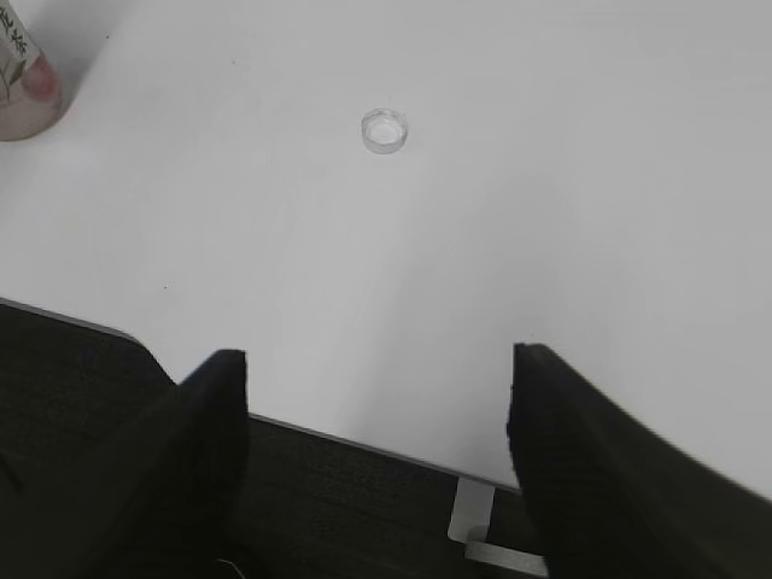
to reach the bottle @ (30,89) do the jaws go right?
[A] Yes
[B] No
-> B
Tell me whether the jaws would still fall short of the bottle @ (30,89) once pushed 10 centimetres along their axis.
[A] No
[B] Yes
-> B
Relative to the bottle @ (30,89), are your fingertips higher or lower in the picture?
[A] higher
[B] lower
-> B
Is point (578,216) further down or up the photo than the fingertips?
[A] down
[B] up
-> B
